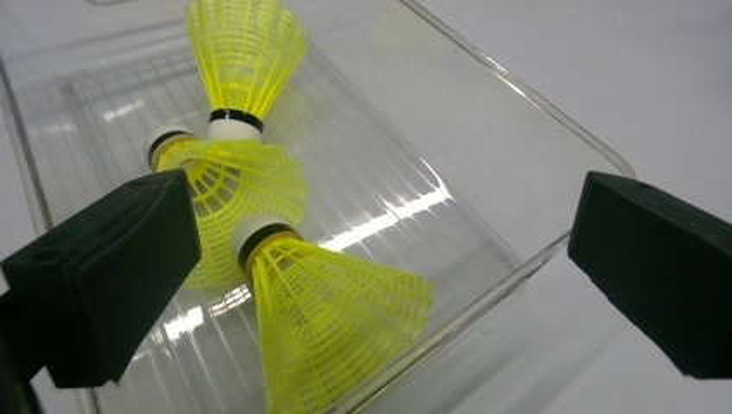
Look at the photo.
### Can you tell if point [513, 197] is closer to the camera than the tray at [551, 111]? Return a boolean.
true

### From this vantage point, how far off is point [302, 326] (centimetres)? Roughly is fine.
~14 centimetres

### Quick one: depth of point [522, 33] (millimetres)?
~304 millimetres

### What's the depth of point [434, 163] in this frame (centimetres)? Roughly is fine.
~22 centimetres

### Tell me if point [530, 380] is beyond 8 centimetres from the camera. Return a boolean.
true

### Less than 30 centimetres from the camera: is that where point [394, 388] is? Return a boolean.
true

